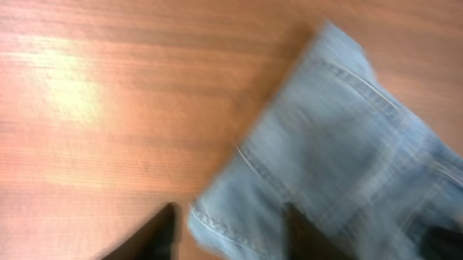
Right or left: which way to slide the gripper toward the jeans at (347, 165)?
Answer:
right
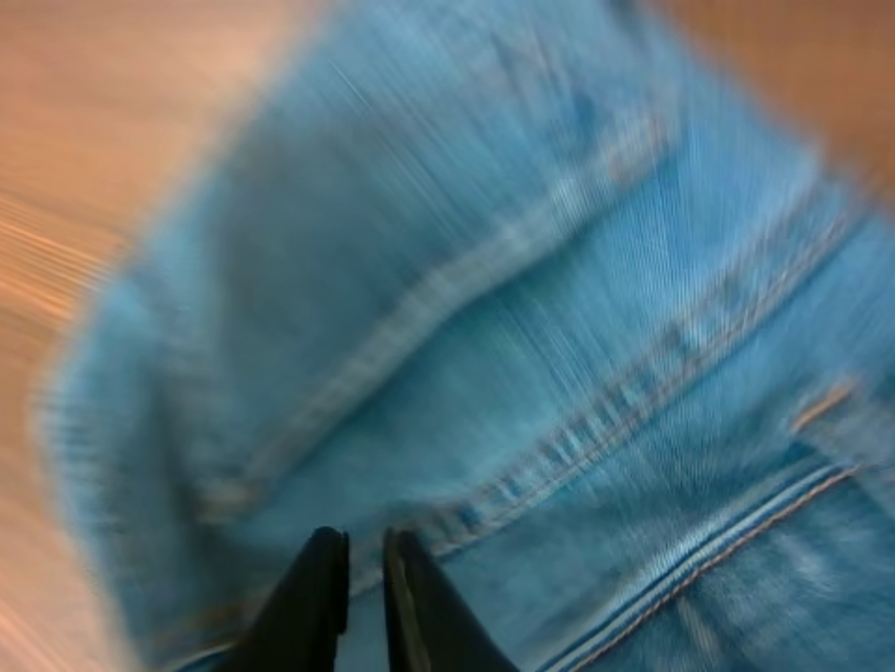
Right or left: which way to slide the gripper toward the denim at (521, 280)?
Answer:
right
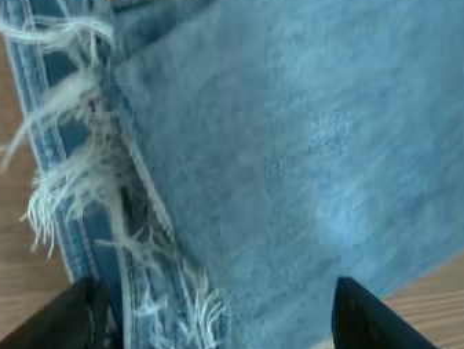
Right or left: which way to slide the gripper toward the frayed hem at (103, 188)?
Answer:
left
